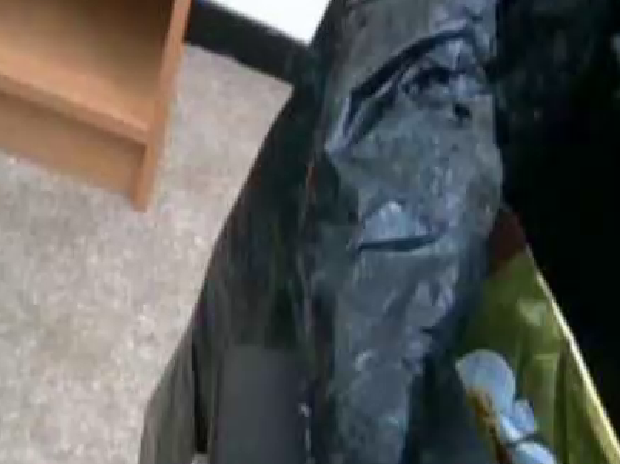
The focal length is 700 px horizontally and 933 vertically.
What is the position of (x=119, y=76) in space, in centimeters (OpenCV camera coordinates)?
(-18.6, -11.3, 68.3)

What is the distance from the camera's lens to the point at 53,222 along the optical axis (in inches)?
24.42

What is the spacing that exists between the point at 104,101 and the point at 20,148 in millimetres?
90

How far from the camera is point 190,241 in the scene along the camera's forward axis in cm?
68.3

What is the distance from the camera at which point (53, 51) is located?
2.188ft

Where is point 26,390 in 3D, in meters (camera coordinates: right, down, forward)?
(-0.209, 0.087, 0.495)

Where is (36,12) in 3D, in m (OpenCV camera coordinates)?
(-0.276, -0.165, 0.705)

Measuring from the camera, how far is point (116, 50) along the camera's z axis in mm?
713

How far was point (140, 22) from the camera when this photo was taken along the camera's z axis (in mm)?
767

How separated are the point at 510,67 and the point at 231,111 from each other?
0.721 meters

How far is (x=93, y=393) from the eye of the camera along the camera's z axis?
1.700 feet

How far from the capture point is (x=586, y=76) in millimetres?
188

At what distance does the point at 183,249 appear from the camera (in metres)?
0.669

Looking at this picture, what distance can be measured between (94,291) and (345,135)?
0.512 meters

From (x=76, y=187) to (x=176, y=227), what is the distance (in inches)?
3.91

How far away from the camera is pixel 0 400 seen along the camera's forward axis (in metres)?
0.480

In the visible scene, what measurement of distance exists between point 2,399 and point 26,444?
0.036m
